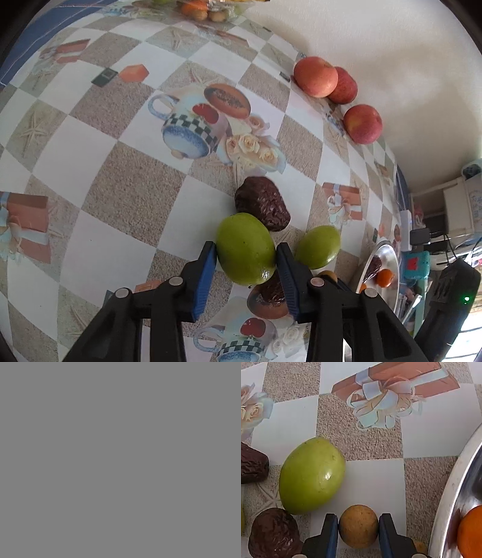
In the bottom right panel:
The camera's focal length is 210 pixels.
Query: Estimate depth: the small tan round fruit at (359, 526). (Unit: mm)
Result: 111 millimetres.
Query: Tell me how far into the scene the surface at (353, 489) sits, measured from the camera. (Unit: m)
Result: 0.14 metres.
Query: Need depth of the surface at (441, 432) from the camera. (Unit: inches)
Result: 6 inches.
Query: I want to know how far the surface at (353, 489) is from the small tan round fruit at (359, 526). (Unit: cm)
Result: 4 centimetres.
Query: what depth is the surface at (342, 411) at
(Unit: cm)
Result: 16 centimetres.
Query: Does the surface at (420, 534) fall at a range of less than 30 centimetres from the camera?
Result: Yep.
